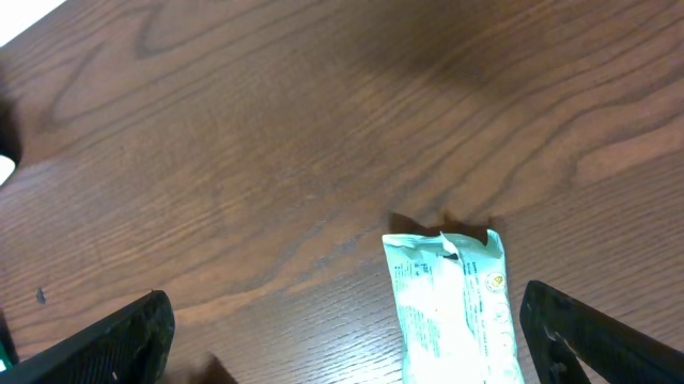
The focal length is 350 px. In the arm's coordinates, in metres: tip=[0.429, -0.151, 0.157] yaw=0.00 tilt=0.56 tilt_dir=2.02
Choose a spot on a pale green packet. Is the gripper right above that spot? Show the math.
Pale green packet: at (447, 271)
Going straight down, the gripper lands at: (394, 256)
Offset right in the picture ≈ 0.034 m
Offset up in the picture ≈ -0.007 m
Picture right, in the arm's axes = (cos(yaw), sin(yaw)) = (cos(0.00), sin(0.00)) = (1.000, 0.000)
Picture up, in the arm's axes = (-sin(yaw), cos(yaw)) = (0.000, 1.000)
Move = offset right × picture right + offset up × picture up = 0.034 × (1.000, 0.000) + (-0.007) × (0.000, 1.000) = (0.034, -0.007) m
Goal = tip + move = (0.429, -0.151) + (0.034, -0.007) = (0.463, -0.158) m
Distance to move = √(0.034² + (-0.007)²) = 0.035 m
Lined up (within 0.02 m)? 0.035 ≥ 0.02, so no
